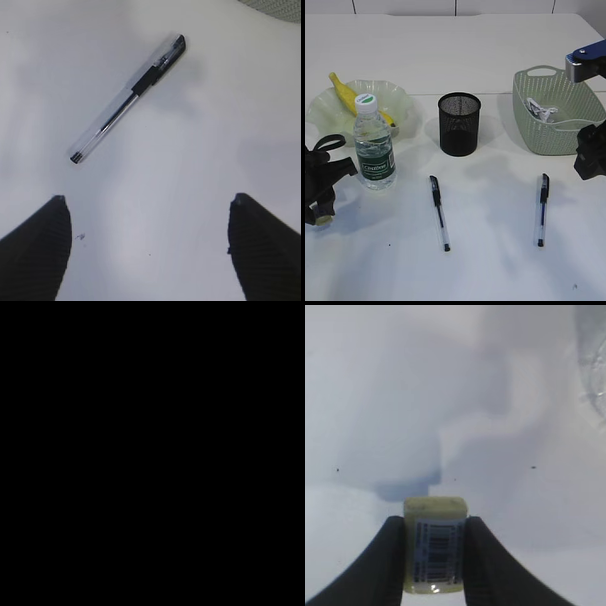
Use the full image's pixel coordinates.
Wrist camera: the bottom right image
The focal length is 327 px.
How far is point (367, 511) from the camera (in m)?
0.15
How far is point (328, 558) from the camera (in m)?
0.16
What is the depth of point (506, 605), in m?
0.07
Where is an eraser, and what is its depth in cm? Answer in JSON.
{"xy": [435, 544], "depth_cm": 10.8}
